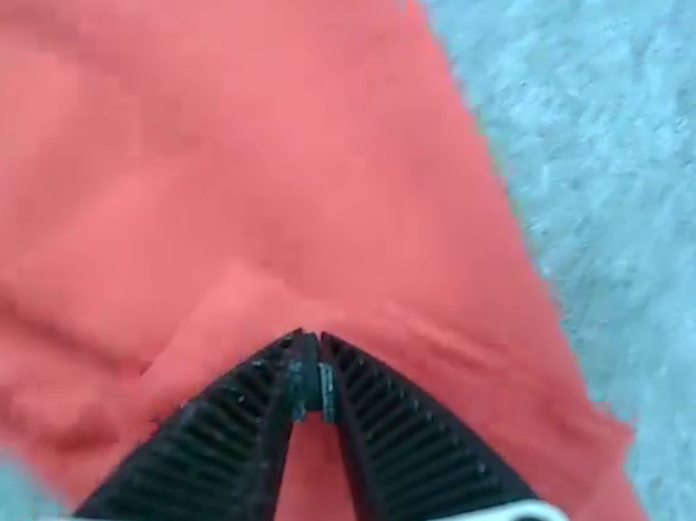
* **point [533, 112] z distance from camera:** 14 centimetres
* **point [18, 272] camera range:** 13 centimetres
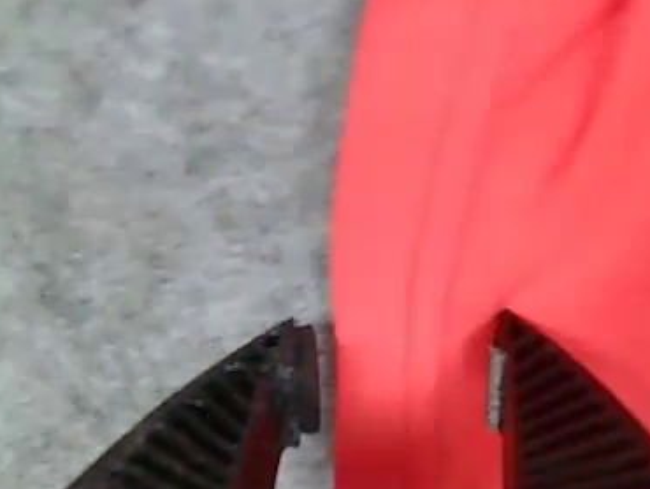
* **point [350, 271] z distance from camera:** 12 centimetres
* **point [222, 187] camera range:** 12 centimetres
